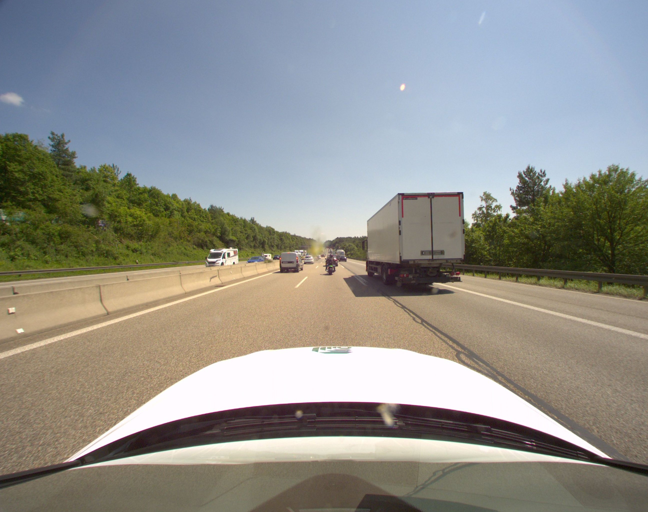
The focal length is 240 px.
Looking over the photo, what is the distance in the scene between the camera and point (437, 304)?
7.30m

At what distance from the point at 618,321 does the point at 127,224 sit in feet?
191

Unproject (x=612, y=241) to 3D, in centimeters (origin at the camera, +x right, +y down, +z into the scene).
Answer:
(1723, -81, 1473)

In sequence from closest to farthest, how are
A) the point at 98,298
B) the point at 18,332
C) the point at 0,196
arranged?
the point at 18,332 < the point at 98,298 < the point at 0,196

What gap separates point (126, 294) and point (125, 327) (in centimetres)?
228

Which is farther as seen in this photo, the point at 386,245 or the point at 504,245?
the point at 504,245

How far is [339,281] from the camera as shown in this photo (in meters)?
14.5

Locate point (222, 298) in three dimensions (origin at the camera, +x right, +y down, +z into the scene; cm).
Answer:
(-395, 162, 900)

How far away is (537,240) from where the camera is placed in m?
19.3

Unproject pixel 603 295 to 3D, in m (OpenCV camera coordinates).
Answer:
(9.30, 1.37, 8.21)

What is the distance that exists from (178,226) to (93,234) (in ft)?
80.8

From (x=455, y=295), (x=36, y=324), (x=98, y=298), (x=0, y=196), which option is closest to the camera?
(x=36, y=324)

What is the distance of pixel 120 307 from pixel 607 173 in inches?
959

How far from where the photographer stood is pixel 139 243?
146 ft

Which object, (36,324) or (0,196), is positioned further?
(0,196)

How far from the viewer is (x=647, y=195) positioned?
13.1 m

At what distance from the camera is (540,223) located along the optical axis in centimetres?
1683

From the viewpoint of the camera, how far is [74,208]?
32694mm

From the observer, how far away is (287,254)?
855 inches

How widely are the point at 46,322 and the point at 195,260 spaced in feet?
170

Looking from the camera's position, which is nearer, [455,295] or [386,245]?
[455,295]

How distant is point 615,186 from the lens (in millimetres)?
13970

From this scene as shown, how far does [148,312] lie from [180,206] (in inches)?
2935
